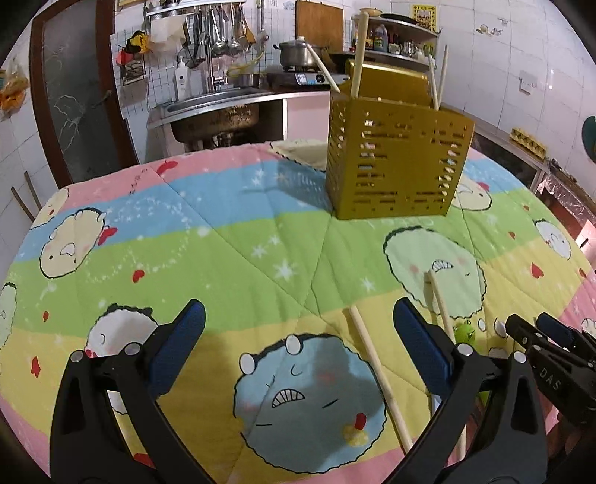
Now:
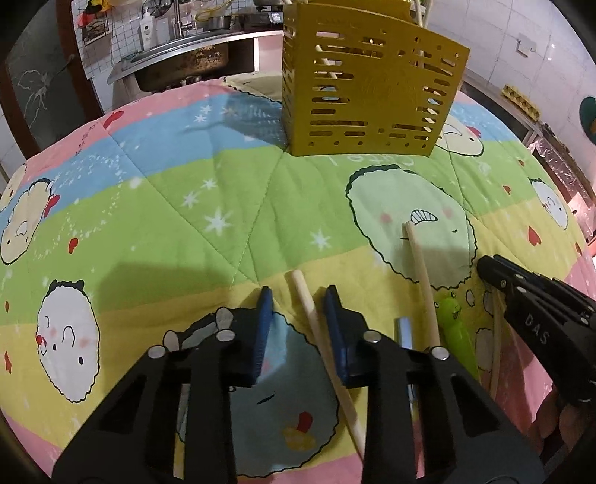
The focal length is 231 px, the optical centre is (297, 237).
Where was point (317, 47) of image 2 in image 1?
[361, 134]
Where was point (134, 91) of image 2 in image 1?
[168, 138]
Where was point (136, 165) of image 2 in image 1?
[201, 216]
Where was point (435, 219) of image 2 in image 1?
[451, 266]
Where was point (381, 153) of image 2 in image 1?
[408, 216]
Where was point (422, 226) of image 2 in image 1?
[441, 272]
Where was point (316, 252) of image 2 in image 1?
[365, 293]
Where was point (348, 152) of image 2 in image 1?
[382, 216]
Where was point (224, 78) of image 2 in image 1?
[270, 144]
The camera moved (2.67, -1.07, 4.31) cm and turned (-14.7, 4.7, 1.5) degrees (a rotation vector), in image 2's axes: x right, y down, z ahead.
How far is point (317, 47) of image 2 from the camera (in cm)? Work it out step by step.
Same point in image 1: (361, 134)
Lens distortion: too large to triangulate
Depth by eye ≈ 11.3 cm
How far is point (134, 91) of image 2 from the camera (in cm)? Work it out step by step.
Same point in image 1: (168, 138)
Lens distortion: too large to triangulate
Depth by eye ≈ 66.0 cm
